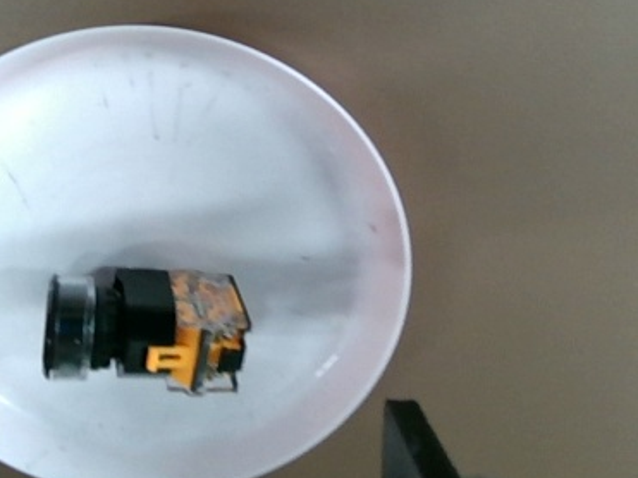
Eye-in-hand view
* **point (x=504, y=207) camera distance (centimetres):** 26
* **depth at point (x=339, y=423) (centimetres):** 27
* **depth reading for point (x=95, y=238) (centimetres):** 23
* **point (x=399, y=435) distance from viewpoint (centimetres):** 14
* **camera range to point (x=79, y=49) (centimetres):** 19
* **3D distance between point (x=475, y=281) and point (x=339, y=423) (centimetres):** 8
* **point (x=583, y=408) distance from point (x=399, y=435) (centimetres):** 20
